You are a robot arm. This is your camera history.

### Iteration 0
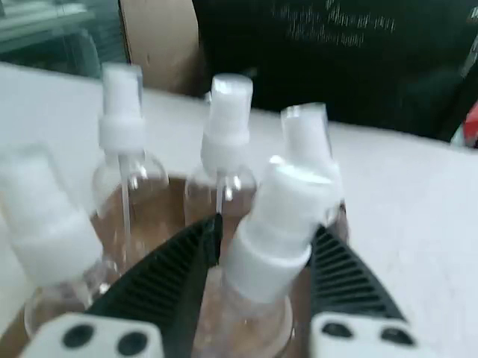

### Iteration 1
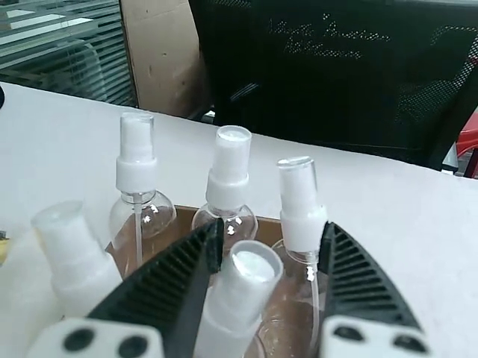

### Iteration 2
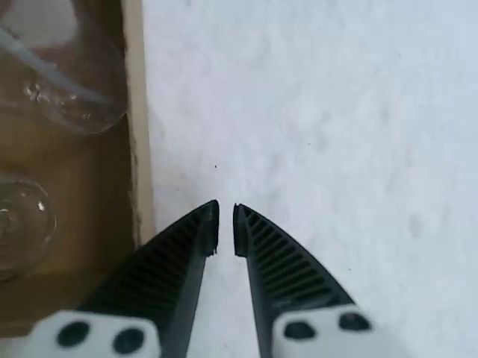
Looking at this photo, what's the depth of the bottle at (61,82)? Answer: 15.6 cm
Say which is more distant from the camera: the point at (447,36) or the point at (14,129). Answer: the point at (447,36)
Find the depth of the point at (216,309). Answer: 15.9 cm
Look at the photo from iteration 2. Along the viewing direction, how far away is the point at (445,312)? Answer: 16.8 cm
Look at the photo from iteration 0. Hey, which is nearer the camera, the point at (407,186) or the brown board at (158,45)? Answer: the point at (407,186)
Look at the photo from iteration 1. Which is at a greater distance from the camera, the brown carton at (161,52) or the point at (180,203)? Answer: the brown carton at (161,52)
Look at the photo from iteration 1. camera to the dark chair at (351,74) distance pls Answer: 49.0 cm
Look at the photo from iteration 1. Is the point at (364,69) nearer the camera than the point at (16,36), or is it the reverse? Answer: the point at (364,69)
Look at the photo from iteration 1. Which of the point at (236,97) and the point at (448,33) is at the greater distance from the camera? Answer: the point at (236,97)
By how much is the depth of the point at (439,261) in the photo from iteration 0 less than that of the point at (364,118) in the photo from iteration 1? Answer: 27.1 cm
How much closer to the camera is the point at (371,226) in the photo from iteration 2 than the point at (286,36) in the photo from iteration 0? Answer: 31.2 cm
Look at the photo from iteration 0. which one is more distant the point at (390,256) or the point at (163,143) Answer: the point at (163,143)
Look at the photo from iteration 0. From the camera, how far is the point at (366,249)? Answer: 28.7 cm
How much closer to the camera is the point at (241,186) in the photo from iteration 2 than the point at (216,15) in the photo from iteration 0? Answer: 34.6 cm
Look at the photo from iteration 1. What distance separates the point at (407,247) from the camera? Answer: 31.9 cm
